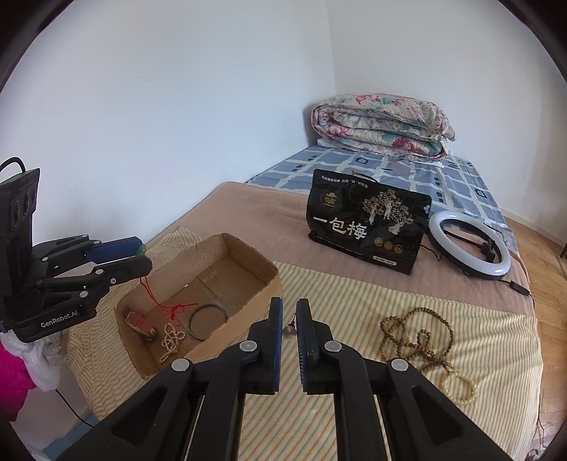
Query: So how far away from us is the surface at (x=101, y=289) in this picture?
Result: 0.115 m.
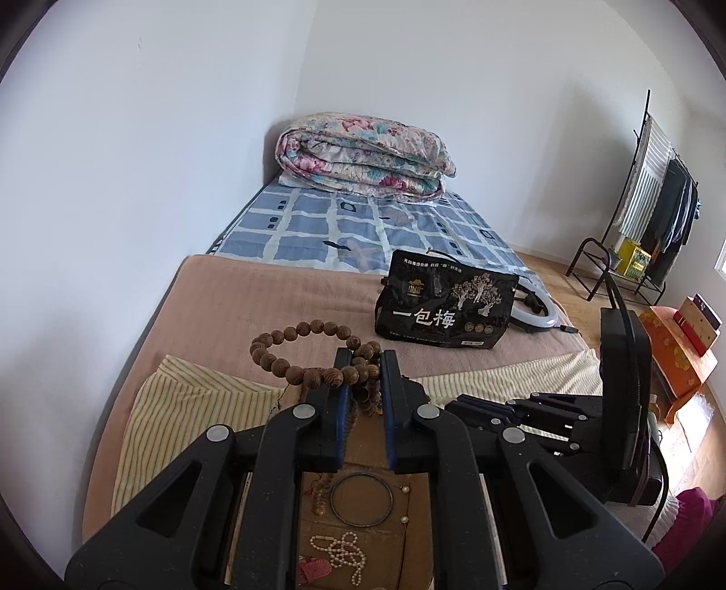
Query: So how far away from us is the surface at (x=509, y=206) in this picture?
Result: 1.689 m.
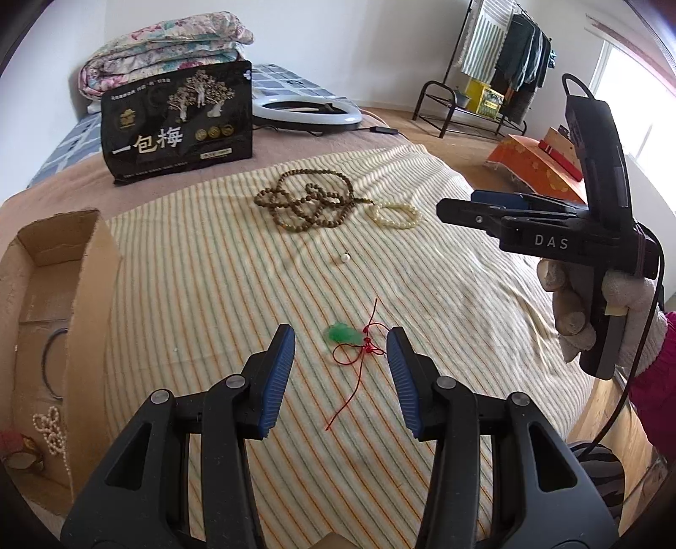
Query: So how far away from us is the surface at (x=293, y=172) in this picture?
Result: 0.334 m.
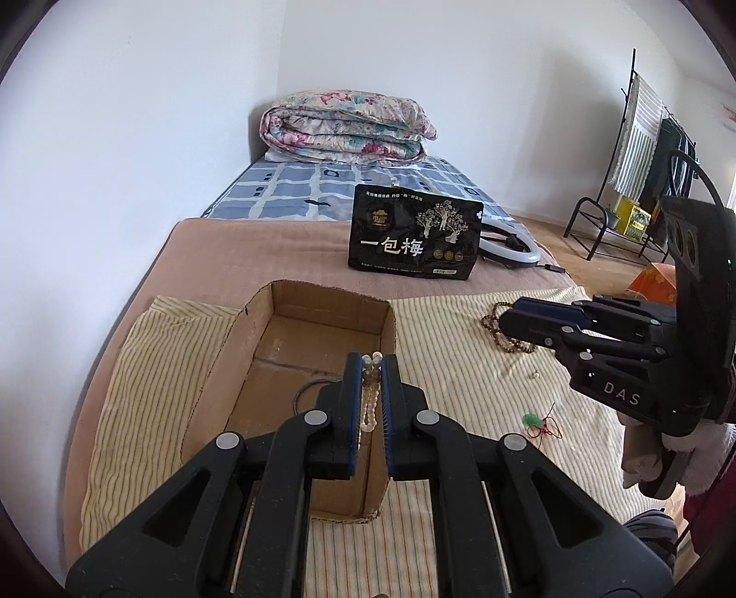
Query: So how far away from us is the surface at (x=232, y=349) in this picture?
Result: 0.278 m.
